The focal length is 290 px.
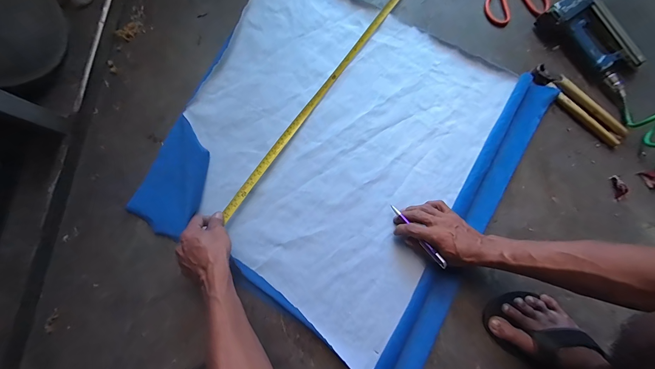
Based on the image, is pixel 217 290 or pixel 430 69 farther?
pixel 430 69

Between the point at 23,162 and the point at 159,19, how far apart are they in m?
0.387

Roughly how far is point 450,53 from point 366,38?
182 millimetres

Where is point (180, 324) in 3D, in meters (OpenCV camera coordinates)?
(-0.273, 0.260, 0.532)

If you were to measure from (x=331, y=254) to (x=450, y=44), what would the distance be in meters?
0.505

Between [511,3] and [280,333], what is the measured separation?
837 mm

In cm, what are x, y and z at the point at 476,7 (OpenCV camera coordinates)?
(32.7, -39.0, 62.9)

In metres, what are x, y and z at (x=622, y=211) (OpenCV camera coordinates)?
(0.577, 0.053, 0.559)

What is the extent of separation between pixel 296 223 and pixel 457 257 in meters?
0.294

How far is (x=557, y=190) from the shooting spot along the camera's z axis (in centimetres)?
56.8

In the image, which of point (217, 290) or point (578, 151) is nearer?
point (217, 290)

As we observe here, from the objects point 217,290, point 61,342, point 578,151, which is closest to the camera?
point 217,290

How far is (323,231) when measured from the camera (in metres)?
0.559

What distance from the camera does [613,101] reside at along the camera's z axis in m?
0.583

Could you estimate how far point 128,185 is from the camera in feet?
1.860

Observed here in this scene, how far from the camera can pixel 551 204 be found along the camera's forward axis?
565 mm

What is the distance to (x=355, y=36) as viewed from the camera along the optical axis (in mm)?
619

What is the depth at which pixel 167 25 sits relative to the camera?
0.620m

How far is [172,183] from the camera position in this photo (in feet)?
1.848

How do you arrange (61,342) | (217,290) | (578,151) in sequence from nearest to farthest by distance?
(217,290) → (61,342) → (578,151)

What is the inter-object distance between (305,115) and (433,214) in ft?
1.027

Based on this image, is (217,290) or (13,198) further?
(13,198)

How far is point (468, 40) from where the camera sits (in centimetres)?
60.6
